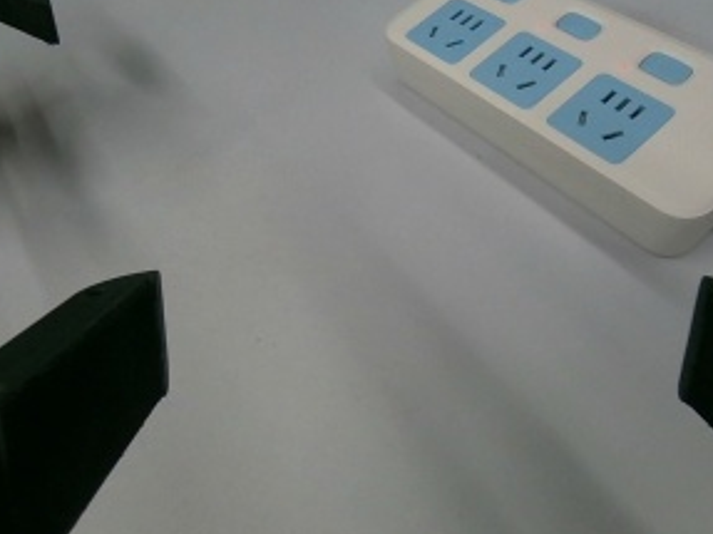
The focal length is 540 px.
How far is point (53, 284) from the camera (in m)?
0.271
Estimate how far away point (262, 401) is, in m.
0.213
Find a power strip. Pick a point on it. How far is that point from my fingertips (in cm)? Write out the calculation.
Where the fingertips would meet: at (409, 289), depth ~ 11.2 cm
Power strip: at (594, 93), depth ~ 20.6 cm
Ahead = object depth - fingertip depth = 20.6 - 11.2 = 9.4 cm
Right of the fingertips ~ 7.9 cm
Down from the fingertips ~ -6.9 cm
Total distance = sqrt(ahead**2 + right**2 + down**2) = sqrt(9.4**2 + 7.9**2 + (-6.9)**2) = 14.1 cm
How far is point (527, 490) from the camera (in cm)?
17.5
